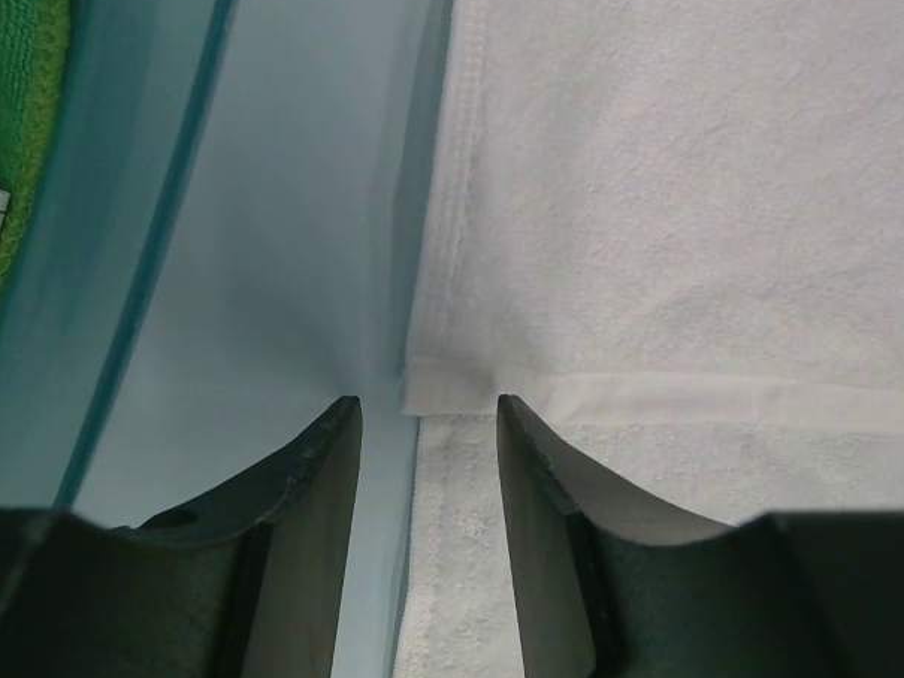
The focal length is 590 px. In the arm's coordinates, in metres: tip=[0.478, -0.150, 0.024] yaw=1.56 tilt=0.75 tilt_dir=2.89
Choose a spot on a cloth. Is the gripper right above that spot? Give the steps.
Cloth: at (8, 21)
Spot straight below the gripper: (420, 390)
Gap right in the picture ≈ -0.085 m
Gap up in the picture ≈ 0.084 m
Picture right, in the arm's axes = (cos(yaw), sin(yaw)) = (cos(1.56), sin(1.56)) = (0.011, 1.000)
Picture up, in the arm's axes = (-sin(yaw), cos(yaw)) = (-1.000, 0.011)
Move = gap right · picture right + gap up · picture up = -0.085 · (0.011, 1.000) + 0.084 · (-1.000, 0.011) = (-0.085, -0.084) m
New position = tip + move = (0.478, -0.150) + (-0.085, -0.084) = (0.393, -0.234) m
Length of the move = √((-0.085)² + (-0.084)²) = 0.120 m
Lined up (within 0.02 m)? 0.120 ≥ 0.02, so no
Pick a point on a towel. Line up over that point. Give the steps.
Towel: at (665, 239)
Spot straight below the gripper: (420, 390)
Gap right in the picture ≈ 0.071 m
Gap up in the picture ≈ 0.040 m
Picture right, in the arm's axes = (cos(yaw), sin(yaw)) = (cos(1.56), sin(1.56)) = (0.011, 1.000)
Picture up, in the arm's axes = (-sin(yaw), cos(yaw)) = (-1.000, 0.011)
Move = gap right · picture right + gap up · picture up = 0.071 · (0.011, 1.000) + 0.040 · (-1.000, 0.011) = (-0.039, 0.071) m
New position = tip + move = (0.478, -0.150) + (-0.039, 0.071) = (0.439, -0.079) m
Length of the move = √((-0.039)² + 0.071²) = 0.081 m
Already lined up (within 0.02 m)? 0.081 ≥ 0.02, so no
